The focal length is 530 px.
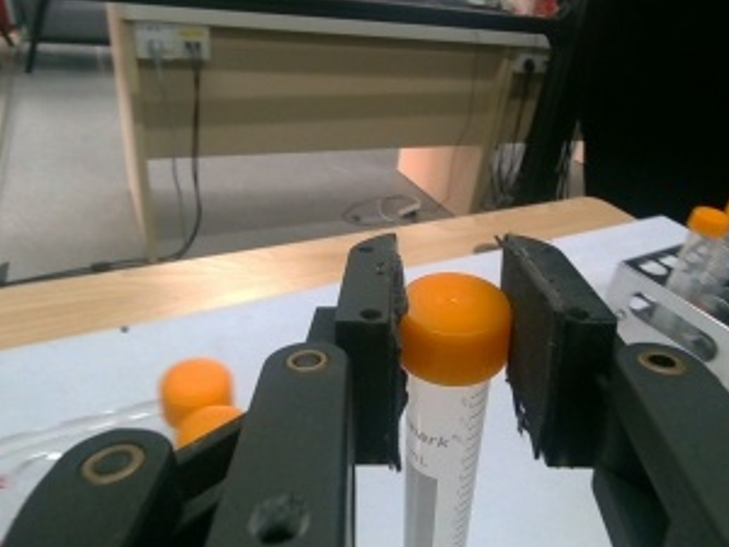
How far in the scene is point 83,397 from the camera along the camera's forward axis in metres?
0.306

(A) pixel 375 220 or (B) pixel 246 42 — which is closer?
(B) pixel 246 42

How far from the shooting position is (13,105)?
268.7 centimetres

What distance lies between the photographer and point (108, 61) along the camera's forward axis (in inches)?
142.06

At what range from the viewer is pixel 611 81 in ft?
4.427

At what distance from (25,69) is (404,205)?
102.54 inches

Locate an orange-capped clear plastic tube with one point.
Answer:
[445,392]

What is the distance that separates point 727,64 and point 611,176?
408 mm

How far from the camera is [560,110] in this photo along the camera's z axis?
1447 millimetres

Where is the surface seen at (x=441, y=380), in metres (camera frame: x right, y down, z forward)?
(0.014, 0.019, 0.093)

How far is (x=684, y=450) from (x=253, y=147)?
5.195ft

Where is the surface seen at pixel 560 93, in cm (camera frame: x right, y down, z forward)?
(54.2, -49.7, 142.3)

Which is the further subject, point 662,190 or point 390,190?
point 390,190

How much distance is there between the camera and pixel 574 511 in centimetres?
27.2

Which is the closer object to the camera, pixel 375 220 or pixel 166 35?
pixel 166 35

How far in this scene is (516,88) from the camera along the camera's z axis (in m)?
1.764

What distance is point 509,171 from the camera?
1.876 meters

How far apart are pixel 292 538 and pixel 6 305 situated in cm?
43.0
